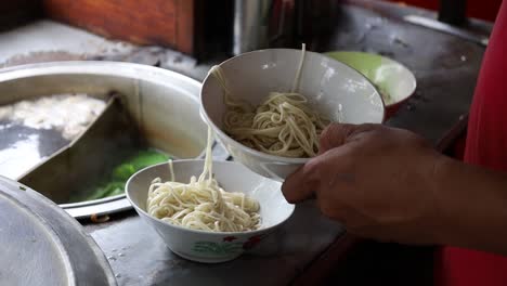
* **true length of the white ceramic bowl at (281, 75):** 6.4 in
* **true length of the floral patterned bowl at (204, 238):** 6.1 in
* **deeper object, the floral patterned bowl at (204, 238) vs the green plastic bowl at (381, 76):** the green plastic bowl
* **the white ceramic bowl at (281, 75) depth value:** 36.9 in
